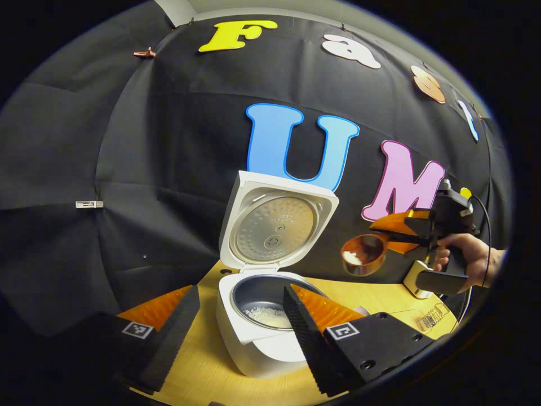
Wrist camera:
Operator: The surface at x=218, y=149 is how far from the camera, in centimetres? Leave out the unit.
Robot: 50.5
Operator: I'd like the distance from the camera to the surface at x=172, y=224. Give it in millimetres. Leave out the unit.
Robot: 595
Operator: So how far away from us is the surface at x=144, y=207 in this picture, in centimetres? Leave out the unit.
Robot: 52.5
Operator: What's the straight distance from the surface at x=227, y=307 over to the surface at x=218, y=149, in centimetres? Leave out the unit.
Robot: 46.8
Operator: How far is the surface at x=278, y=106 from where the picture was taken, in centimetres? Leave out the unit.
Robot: 45.4
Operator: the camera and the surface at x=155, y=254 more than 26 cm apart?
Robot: yes
